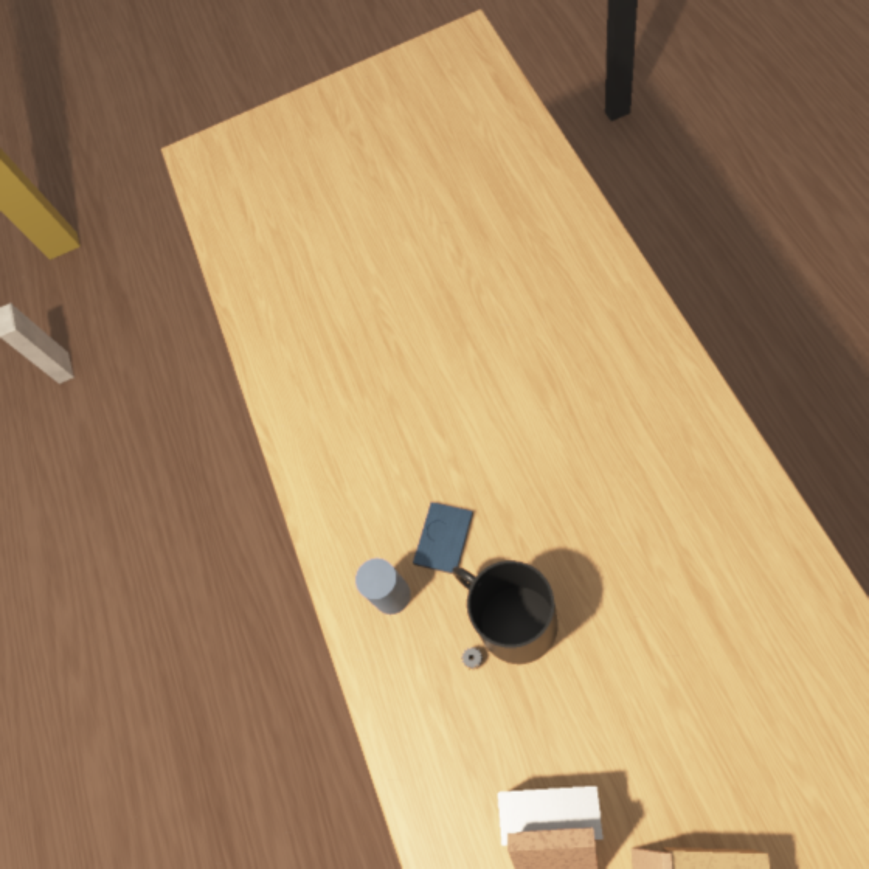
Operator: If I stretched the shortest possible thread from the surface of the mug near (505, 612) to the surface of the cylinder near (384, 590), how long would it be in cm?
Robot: 5.9 cm
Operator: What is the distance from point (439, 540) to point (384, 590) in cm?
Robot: 11.7 cm
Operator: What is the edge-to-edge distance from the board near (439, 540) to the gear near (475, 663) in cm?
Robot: 8.7 cm
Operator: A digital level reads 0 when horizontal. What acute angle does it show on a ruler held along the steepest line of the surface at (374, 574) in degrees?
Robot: 0°
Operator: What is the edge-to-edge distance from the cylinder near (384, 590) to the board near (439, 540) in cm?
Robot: 2.1 cm
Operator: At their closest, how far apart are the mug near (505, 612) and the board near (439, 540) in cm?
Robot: 2.9 cm
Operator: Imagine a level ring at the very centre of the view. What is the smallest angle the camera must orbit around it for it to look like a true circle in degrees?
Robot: 26°
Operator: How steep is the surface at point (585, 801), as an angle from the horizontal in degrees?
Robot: 0°
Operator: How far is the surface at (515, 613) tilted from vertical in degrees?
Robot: 90°
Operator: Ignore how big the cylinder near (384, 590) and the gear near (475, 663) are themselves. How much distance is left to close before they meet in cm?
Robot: 8.8 cm
